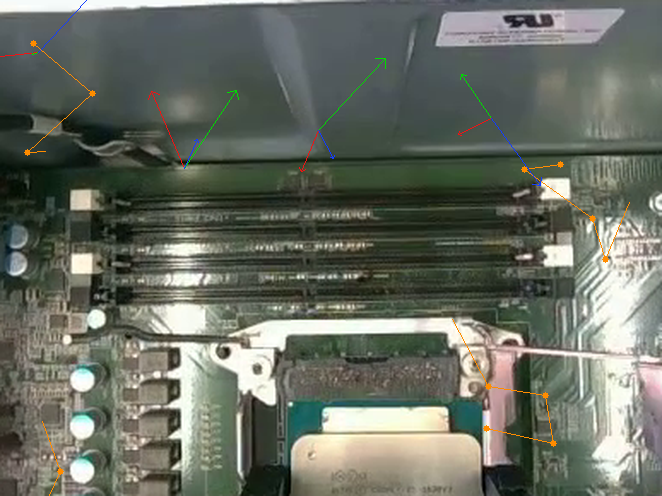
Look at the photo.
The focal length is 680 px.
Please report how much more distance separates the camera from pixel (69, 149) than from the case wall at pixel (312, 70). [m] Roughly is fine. Approximately 0.07 m
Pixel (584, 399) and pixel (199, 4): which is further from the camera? Pixel (584, 399)
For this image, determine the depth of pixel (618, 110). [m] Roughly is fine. Approximately 0.18 m
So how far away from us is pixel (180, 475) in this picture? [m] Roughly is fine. Approximately 0.22 m
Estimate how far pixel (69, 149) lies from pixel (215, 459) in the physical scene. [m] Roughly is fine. Approximately 0.11 m
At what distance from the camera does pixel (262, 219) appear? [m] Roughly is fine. Approximately 0.23 m
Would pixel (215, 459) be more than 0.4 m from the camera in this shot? No
